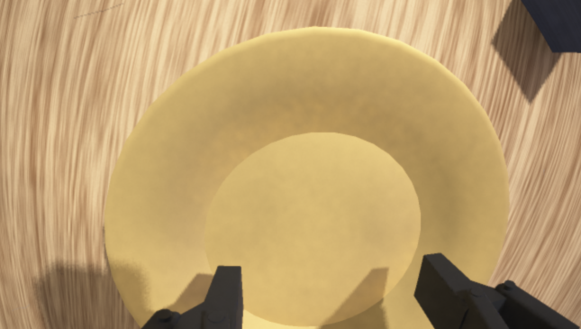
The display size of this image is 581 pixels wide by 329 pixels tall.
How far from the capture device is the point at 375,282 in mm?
147

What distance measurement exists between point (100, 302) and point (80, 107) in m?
0.10

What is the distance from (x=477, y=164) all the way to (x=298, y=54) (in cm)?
8.5

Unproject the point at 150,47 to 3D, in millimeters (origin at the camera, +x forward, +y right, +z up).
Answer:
(115, -55, 46)

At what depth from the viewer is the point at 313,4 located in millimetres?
116

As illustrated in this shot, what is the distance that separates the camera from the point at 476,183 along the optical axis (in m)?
0.12

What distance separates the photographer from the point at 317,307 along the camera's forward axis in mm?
148

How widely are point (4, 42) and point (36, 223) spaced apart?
9.2cm

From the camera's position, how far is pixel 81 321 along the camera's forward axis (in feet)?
0.48

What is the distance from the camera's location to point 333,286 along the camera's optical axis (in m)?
0.14

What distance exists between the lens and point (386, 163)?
0.13 meters

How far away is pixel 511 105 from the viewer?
0.13 meters

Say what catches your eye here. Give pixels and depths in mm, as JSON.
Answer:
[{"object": "plate", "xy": [309, 197], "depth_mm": 132}]

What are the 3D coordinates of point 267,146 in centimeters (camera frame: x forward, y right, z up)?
(12.5, -0.9, 0.7)

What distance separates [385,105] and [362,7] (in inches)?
1.61
